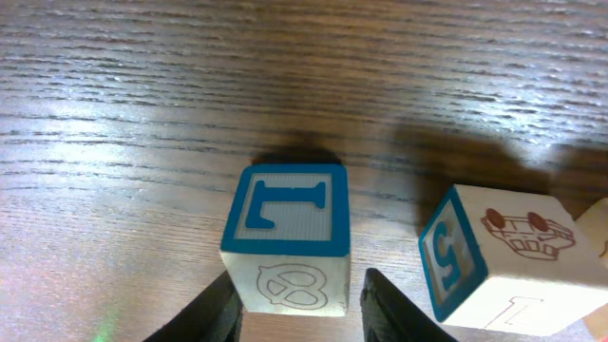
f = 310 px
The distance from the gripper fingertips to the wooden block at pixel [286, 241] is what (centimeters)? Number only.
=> 2.9
